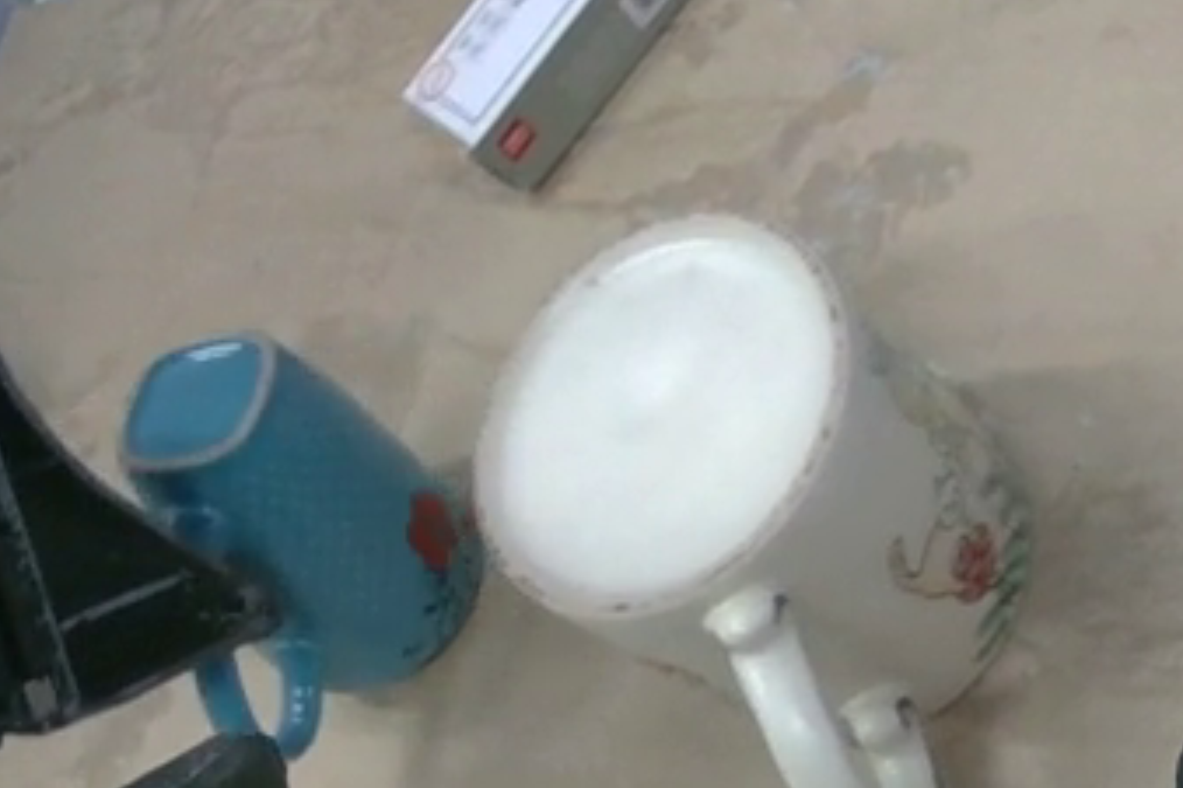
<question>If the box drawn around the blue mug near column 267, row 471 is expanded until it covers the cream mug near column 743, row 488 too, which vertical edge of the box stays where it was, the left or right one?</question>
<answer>left</answer>
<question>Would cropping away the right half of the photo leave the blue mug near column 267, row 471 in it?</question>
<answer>yes</answer>
